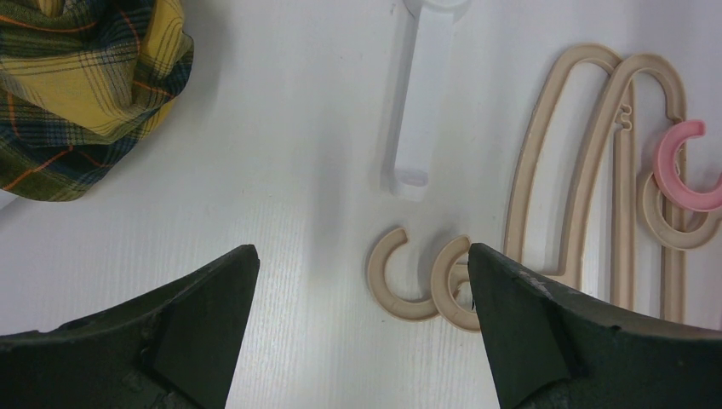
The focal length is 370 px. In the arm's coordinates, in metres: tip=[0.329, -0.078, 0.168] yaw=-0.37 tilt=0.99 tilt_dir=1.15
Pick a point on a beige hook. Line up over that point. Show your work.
Beige hook: pixel (449, 273)
Going straight down, the gripper lands at: (350, 248)
Offset right in the picture ≈ 0.080 m
Offset up in the picture ≈ -0.021 m
Picture right, in the arm's axes = (cos(yaw), sin(yaw)) = (cos(-0.37), sin(-0.37)) = (0.932, -0.362)
Picture up, in the arm's axes = (-sin(yaw), cos(yaw)) = (0.362, 0.932)
Move = offset right × picture right + offset up × picture up = 0.080 × (0.932, -0.362) + (-0.021) × (0.362, 0.932) = (0.067, -0.049) m
Goal = tip + move = (0.329, -0.078) + (0.067, -0.049) = (0.396, -0.127) m
Length of the move = √(0.067² + (-0.049)²) = 0.083 m
Lined up already (within 0.02 m)? 0.083 ≥ 0.02, so no
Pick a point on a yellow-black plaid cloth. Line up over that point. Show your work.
Yellow-black plaid cloth: pixel (96, 54)
Going straight down, the gripper lands at: (350, 248)
Offset right in the picture ≈ -0.147 m
Offset up in the picture ≈ 0.111 m
Picture right, in the arm's axes = (cos(yaw), sin(yaw)) = (cos(-0.37), sin(-0.37)) = (0.932, -0.362)
Picture up, in the arm's axes = (-sin(yaw), cos(yaw)) = (0.362, 0.932)
Move = offset right × picture right + offset up × picture up = -0.147 × (0.932, -0.362) + 0.111 × (0.362, 0.932) = (-0.097, 0.157) m
Goal = tip + move = (0.329, -0.078) + (-0.097, 0.157) = (0.232, 0.079) m
Length of the move = √((-0.097)² + 0.157²) = 0.185 m
Lined up already (within 0.02 m)? 0.185 ≥ 0.02, so no
